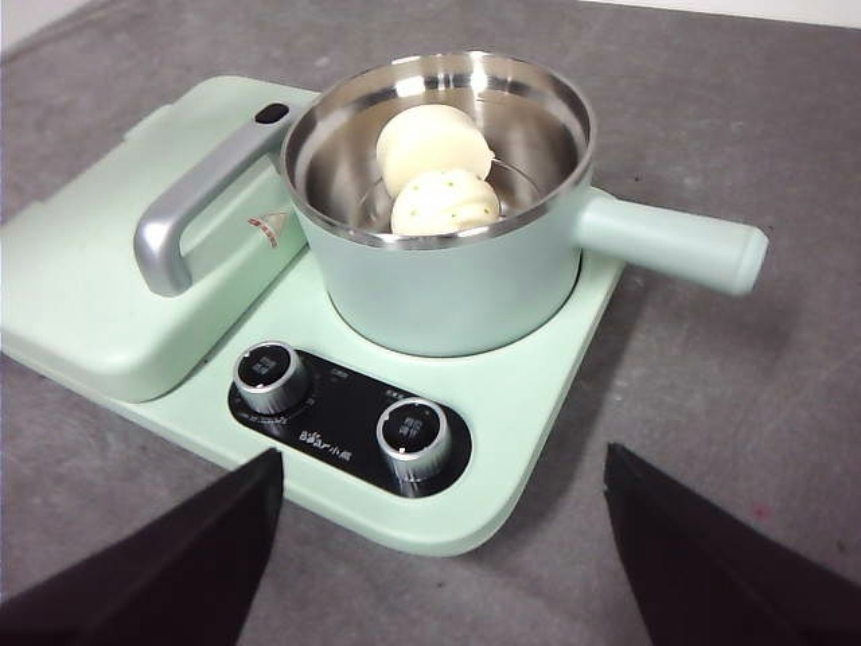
**Is the gripper pointing at the smooth bun tightly enough, meaning within 3 centimetres?**
no

**Is the gripper pointing at the small steamer tightly enough, meaning within 3 centimetres?**
yes

**Is the gripper pointing at the straight side handle tightly enough, meaning within 5 centimetres?**
no

**Project the fingertip-to-smooth bun vector onto the approach axis: how long is it (centimetres)?**
24.1

**Guess how far the small steamer is from the lens. Use centimetres.**
27.4

**How far past the fingertips, in the pointing direction, is the straight side handle (centimetres)?**
16.1

